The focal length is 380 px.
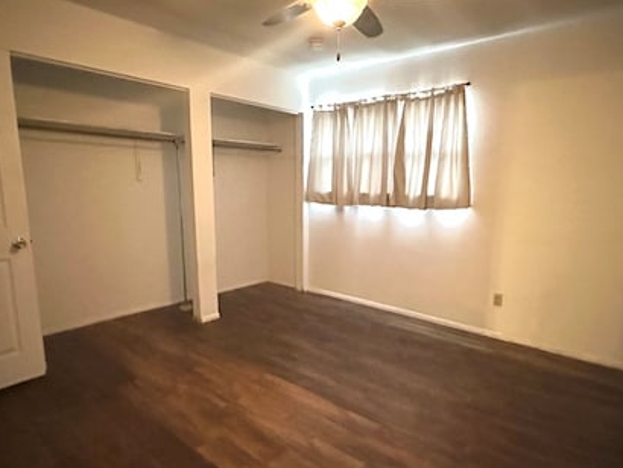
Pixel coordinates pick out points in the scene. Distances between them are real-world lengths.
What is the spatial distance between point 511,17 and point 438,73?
0.79 metres

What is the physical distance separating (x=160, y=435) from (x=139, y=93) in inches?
122

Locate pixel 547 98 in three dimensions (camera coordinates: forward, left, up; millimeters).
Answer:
(2844, -1823, 1034)

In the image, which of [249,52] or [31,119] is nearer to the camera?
[31,119]

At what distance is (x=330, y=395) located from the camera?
7.76ft

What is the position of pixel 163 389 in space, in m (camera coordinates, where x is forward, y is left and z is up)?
(2.48, 0.95, -1.02)

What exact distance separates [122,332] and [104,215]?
1.12 m

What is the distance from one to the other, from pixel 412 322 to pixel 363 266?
850mm

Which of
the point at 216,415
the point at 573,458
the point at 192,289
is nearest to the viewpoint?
the point at 573,458

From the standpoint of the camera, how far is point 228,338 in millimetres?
3295

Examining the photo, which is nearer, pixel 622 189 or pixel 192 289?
pixel 622 189

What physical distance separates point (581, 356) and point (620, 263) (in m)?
0.77

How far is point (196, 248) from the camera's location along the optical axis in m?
3.63

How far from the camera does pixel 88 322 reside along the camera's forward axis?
3.67 m

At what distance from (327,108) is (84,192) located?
2.50 meters

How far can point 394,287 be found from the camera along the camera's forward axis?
12.9 ft

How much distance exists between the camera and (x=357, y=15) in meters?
1.90

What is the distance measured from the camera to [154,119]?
3941mm

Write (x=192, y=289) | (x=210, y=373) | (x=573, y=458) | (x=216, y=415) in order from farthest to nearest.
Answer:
(x=192, y=289)
(x=210, y=373)
(x=216, y=415)
(x=573, y=458)

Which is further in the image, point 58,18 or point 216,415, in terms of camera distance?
point 58,18

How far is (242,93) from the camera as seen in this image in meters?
3.81

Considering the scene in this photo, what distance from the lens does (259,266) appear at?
5.10 meters

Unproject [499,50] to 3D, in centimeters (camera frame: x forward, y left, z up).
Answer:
(306, -154, 148)
